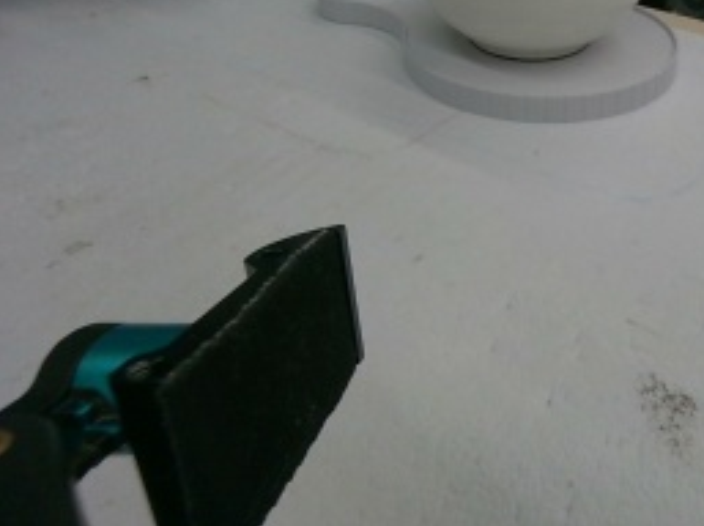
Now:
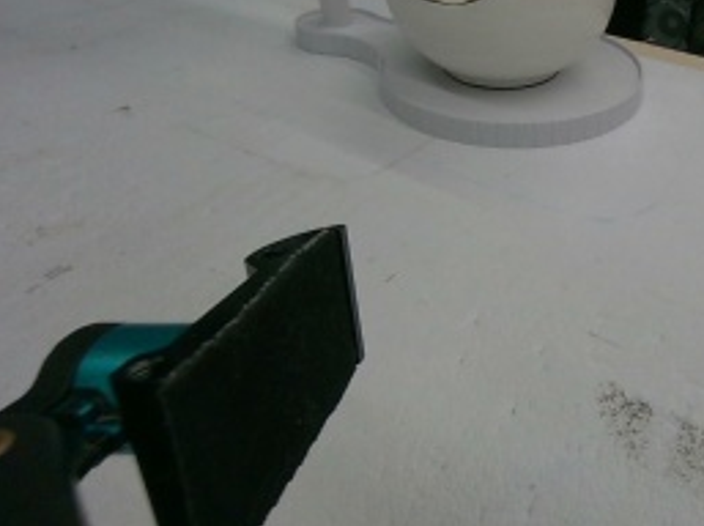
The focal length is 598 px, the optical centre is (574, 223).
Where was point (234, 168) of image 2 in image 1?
[255, 141]
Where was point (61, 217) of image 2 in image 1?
[81, 191]
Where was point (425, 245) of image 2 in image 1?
[454, 224]
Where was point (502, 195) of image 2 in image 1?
[532, 173]
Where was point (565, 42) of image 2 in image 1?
[599, 11]
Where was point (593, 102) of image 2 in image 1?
[626, 75]
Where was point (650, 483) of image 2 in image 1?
[695, 483]
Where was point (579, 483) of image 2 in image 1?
[620, 481]
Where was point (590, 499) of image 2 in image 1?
[632, 499]
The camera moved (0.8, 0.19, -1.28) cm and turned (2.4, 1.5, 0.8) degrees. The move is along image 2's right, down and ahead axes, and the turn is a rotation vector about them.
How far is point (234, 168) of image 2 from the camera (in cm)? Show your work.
Same point in image 1: (255, 141)
Lens distortion: small
With the camera's turn undone = (255, 141) rotated by (-2.4, -1.5, -0.8) degrees = (235, 170)
Shift in y = 170 - 168 = 2 px, too small to triangulate
Estimated depth: about 29.6 cm
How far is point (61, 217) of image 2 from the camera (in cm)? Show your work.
Same point in image 1: (81, 191)
Lens distortion: small
With the camera's turn undone = (81, 191) rotated by (-2.4, -1.5, -0.8) degrees = (54, 223)
Shift in x = 54 - 61 = -7 px, too small to triangulate
Estimated depth: about 25.7 cm
